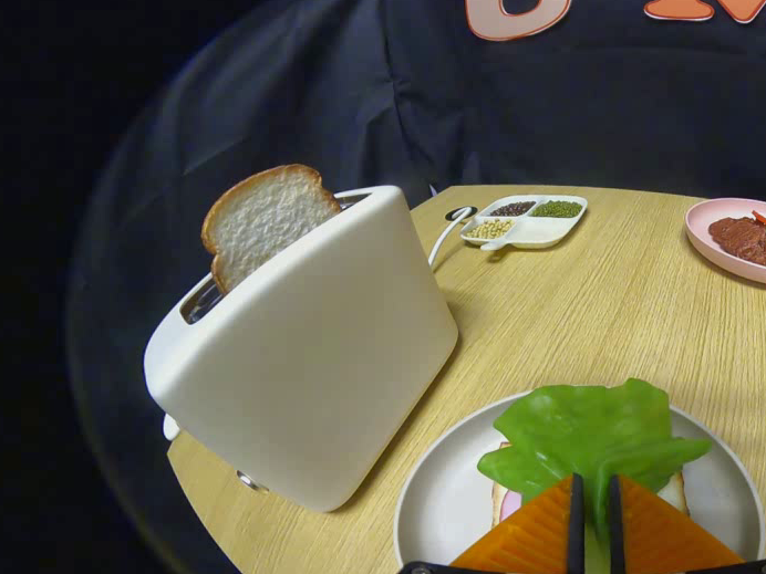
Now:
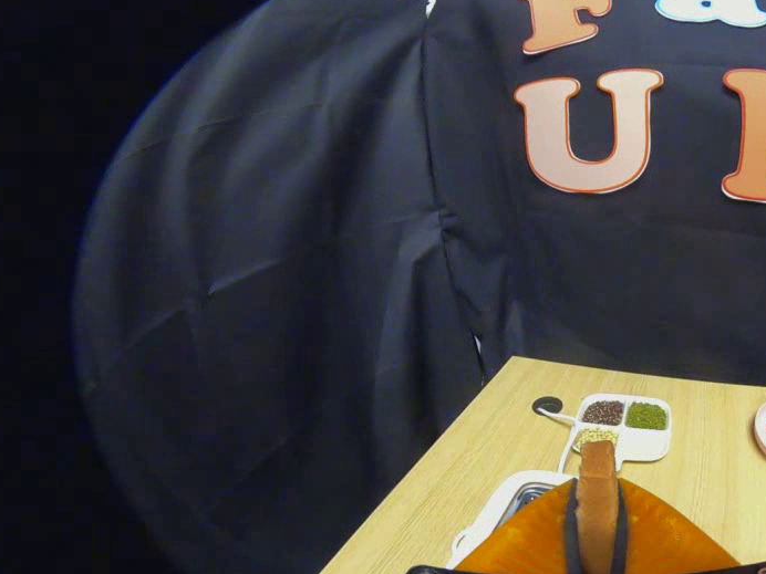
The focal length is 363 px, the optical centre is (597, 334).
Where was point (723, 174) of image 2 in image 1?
[645, 2]
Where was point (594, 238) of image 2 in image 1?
[532, 74]
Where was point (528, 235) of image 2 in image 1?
[475, 85]
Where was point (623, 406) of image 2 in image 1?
[535, 203]
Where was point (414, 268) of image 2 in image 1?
[369, 128]
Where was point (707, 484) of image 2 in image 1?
[606, 272]
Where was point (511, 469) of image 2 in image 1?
hidden
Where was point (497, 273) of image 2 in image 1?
[452, 128]
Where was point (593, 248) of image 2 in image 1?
[532, 83]
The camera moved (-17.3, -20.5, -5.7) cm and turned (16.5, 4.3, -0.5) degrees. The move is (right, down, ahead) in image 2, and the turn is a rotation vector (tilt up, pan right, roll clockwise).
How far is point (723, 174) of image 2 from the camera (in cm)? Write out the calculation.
Same point in image 1: (645, 2)
Lens distortion: too large to triangulate
Depth by eye ≈ 58.3 cm
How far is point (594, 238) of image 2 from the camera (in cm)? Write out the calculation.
Same point in image 1: (532, 74)
Lens distortion: too large to triangulate
Depth by eye ≈ 76.2 cm
